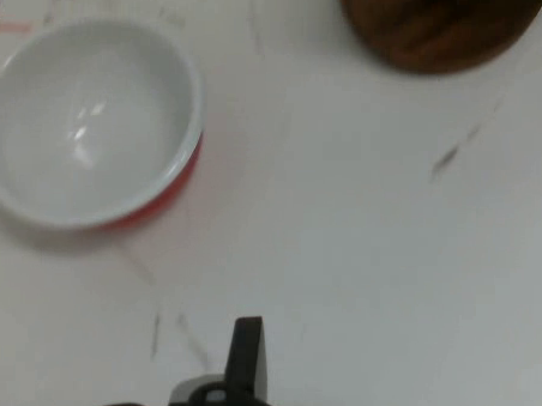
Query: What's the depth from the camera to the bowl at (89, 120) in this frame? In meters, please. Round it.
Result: 0.50
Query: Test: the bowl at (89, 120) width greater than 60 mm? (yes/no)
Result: yes
